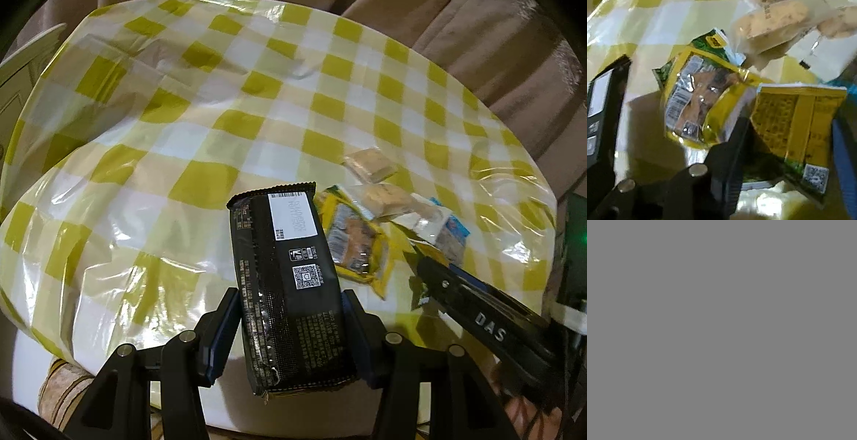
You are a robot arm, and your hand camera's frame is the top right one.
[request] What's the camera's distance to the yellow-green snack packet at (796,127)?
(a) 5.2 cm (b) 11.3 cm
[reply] (b)
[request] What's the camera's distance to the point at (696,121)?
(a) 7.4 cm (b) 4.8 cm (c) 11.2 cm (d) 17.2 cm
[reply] (d)
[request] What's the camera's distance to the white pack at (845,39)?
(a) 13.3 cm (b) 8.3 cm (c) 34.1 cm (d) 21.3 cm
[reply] (a)
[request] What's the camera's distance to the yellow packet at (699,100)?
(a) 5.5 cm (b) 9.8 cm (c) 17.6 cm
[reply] (c)
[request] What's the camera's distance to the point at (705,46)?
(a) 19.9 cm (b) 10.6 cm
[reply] (a)
